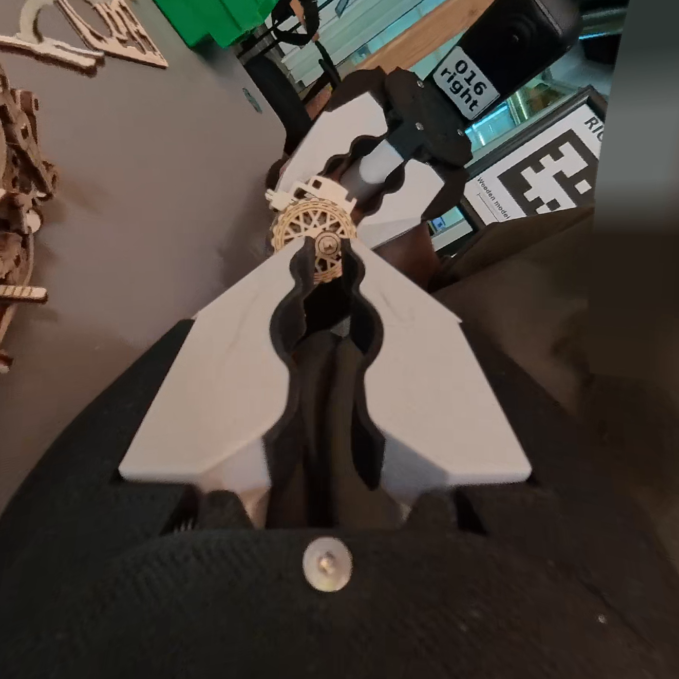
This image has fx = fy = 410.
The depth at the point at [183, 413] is 76 mm.
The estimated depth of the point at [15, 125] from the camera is 94 mm.
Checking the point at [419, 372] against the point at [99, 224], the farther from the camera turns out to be the point at [99, 224].
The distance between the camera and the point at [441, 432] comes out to 74 mm.
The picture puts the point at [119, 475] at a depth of 67 mm.
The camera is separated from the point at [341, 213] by 159 mm.
